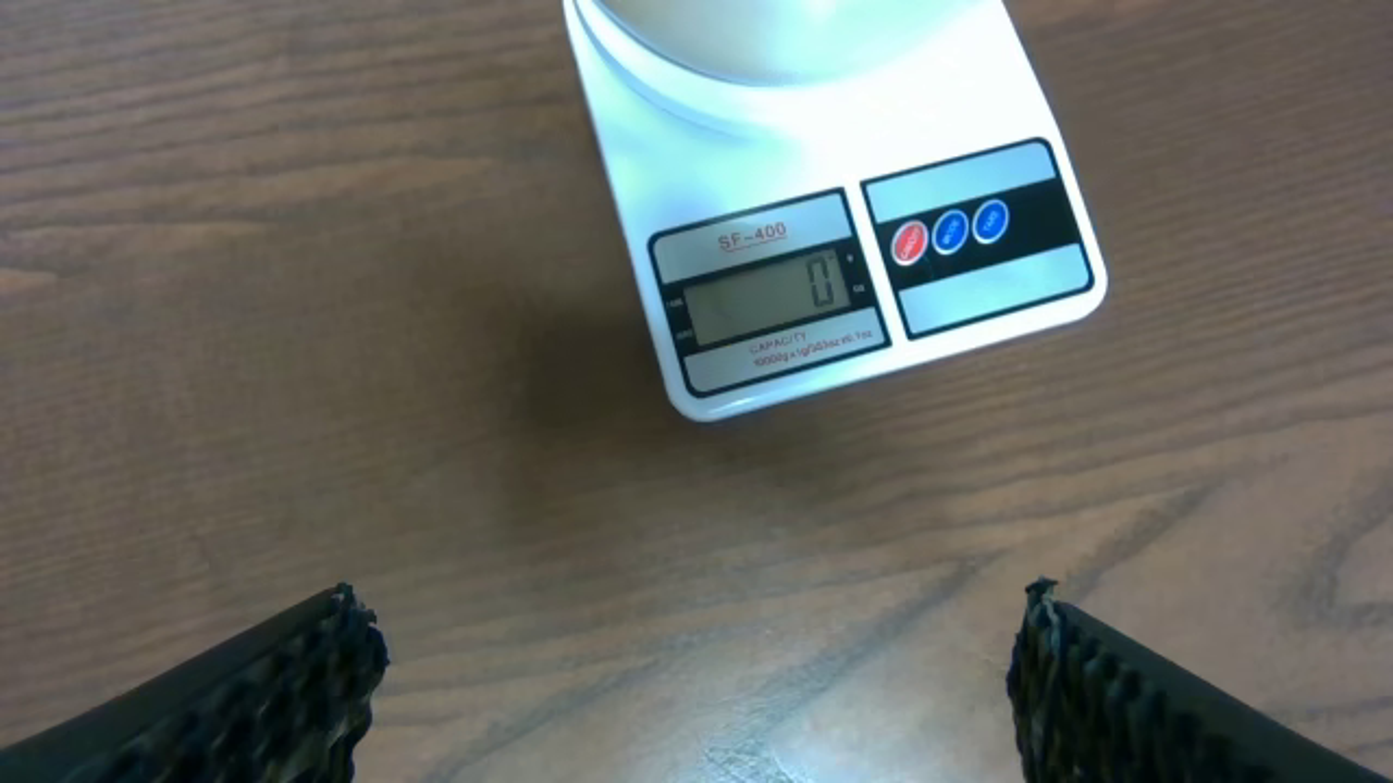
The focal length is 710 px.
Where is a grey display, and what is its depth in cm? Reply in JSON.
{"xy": [786, 292], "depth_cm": 22.7}
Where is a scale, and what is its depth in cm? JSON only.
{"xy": [858, 229], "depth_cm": 23.0}
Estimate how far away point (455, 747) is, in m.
0.212
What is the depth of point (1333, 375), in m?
0.241
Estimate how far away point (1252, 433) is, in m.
0.236
